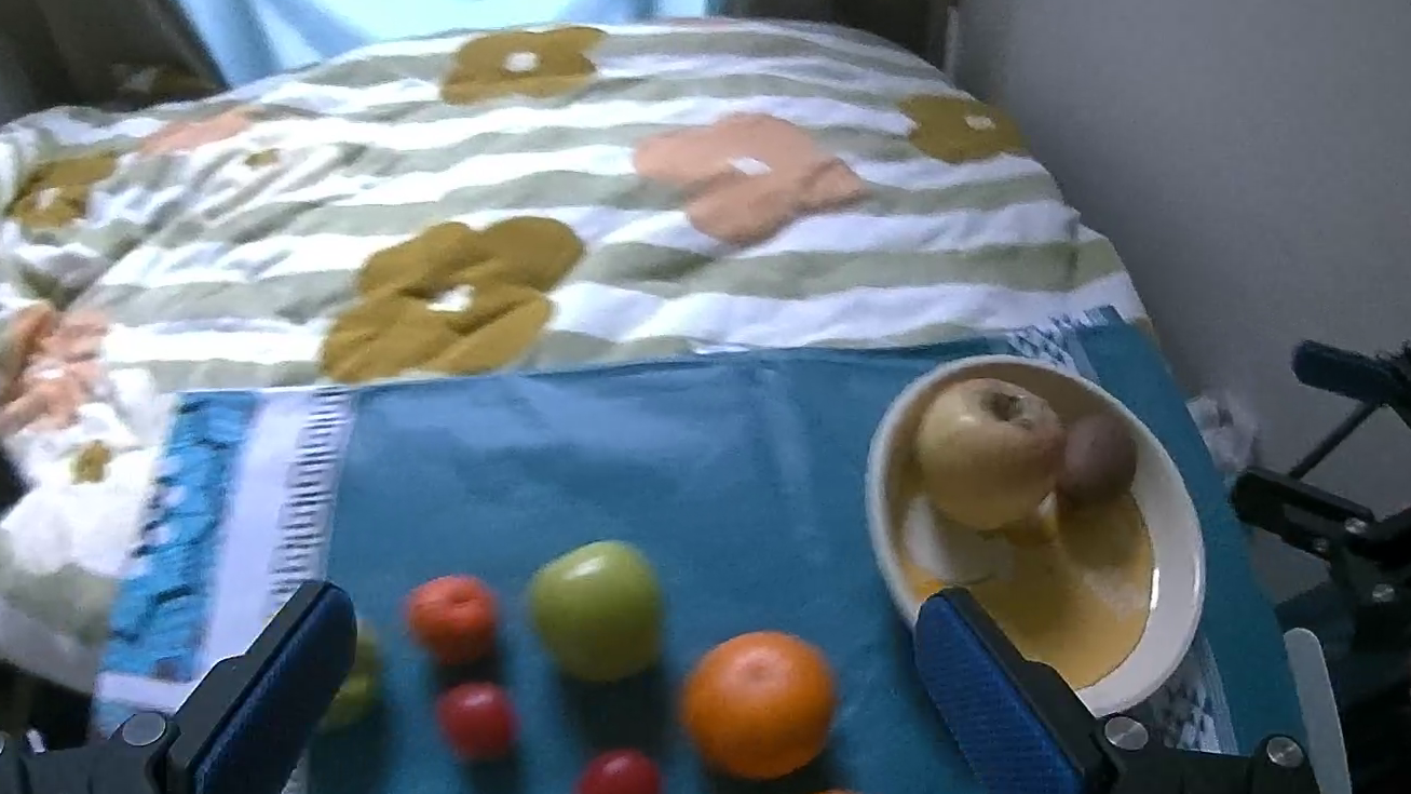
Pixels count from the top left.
### To get to the teal cloth at x=533, y=473, what vertical direction in the photo does the green apple need to move in?
Up

### From this view, does the green apple appear wider than 4 inches?
Nope

